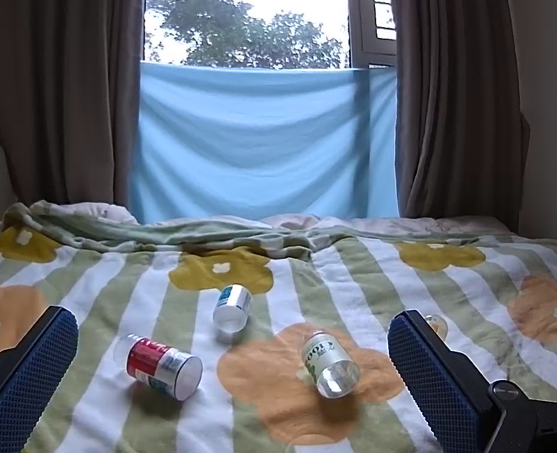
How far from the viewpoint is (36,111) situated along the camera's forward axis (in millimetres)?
1112

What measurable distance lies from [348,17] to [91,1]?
1048 millimetres

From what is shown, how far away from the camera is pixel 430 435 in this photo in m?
0.380

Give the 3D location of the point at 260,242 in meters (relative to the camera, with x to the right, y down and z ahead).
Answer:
(-0.048, 0.042, 0.974)

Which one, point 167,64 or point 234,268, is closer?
point 234,268

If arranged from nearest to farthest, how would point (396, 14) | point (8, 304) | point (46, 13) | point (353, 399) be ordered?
point (353, 399) → point (8, 304) → point (46, 13) → point (396, 14)

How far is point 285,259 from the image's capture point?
0.940 meters

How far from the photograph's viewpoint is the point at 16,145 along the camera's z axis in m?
1.107

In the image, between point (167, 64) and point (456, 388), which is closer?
point (456, 388)

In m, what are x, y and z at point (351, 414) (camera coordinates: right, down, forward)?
(0.103, 0.251, 0.449)

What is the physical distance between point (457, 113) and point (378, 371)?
118.7 cm

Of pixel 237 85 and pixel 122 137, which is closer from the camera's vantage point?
pixel 122 137

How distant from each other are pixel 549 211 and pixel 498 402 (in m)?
1.544

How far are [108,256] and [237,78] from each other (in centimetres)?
86.6

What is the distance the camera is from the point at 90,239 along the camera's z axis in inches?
36.60

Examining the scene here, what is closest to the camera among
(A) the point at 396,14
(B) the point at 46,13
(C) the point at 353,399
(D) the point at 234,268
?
(C) the point at 353,399

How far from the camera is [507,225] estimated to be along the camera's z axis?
1.437 meters

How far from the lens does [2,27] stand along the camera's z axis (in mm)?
971

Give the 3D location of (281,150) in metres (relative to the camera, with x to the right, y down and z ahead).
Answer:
(0.016, -0.303, 1.469)

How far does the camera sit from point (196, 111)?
4.522ft

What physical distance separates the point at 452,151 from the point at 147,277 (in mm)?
1232

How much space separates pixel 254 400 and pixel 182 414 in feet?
0.329

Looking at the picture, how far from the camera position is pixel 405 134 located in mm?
1380
